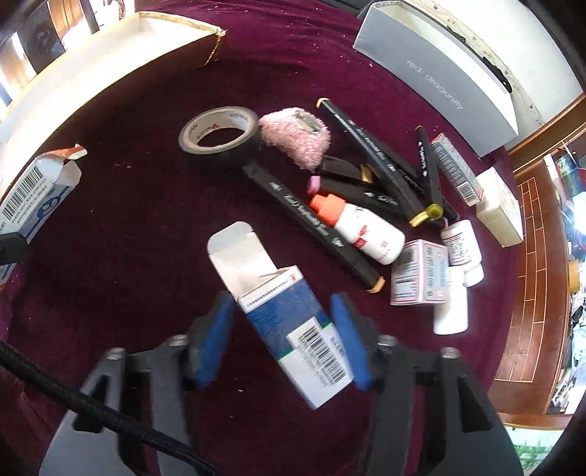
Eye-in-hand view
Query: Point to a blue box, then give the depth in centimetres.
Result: 293,330, 10.6 cm
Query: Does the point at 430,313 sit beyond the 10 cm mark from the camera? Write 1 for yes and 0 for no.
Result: 1
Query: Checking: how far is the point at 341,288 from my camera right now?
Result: 15.2 cm
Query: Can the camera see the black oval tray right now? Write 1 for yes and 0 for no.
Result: 0
